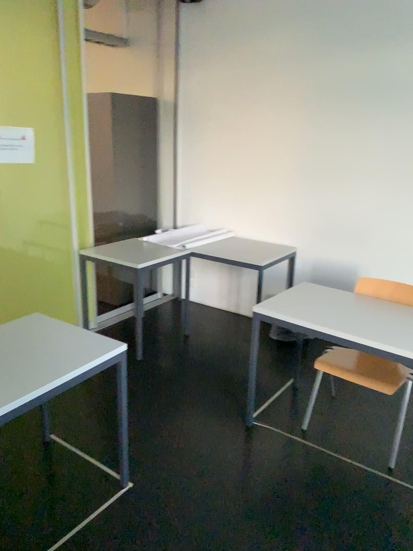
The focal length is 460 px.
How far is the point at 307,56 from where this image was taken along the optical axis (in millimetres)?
3354

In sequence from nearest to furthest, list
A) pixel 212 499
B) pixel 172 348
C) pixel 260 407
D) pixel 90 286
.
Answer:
pixel 212 499 → pixel 260 407 → pixel 172 348 → pixel 90 286

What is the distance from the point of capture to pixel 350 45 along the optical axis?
3.17 metres

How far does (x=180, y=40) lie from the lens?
3961mm

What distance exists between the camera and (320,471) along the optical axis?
2.26 m

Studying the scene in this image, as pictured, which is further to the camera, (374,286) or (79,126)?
(79,126)

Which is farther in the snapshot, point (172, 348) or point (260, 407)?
point (172, 348)

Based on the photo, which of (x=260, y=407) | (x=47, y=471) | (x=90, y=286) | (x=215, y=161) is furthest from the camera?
(x=215, y=161)

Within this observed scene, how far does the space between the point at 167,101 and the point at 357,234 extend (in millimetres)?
2082

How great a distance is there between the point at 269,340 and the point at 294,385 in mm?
682

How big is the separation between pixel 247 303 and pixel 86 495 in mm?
2385

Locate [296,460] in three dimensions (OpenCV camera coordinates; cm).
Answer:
(47, 98, 234)

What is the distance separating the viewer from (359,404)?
282 centimetres

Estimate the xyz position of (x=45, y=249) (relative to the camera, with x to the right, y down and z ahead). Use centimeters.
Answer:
(-116, -14, 331)

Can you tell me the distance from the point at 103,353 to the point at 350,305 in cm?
134

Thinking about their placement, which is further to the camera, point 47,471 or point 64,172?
point 64,172

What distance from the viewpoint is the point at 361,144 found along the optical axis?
10.7 ft

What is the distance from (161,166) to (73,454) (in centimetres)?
280

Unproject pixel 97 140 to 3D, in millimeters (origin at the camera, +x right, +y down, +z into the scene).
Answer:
(-921, -1095, 3867)

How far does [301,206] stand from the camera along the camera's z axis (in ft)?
12.0

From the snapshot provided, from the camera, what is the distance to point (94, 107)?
149 inches

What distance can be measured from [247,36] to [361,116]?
3.72 feet

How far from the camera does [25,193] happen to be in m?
3.09
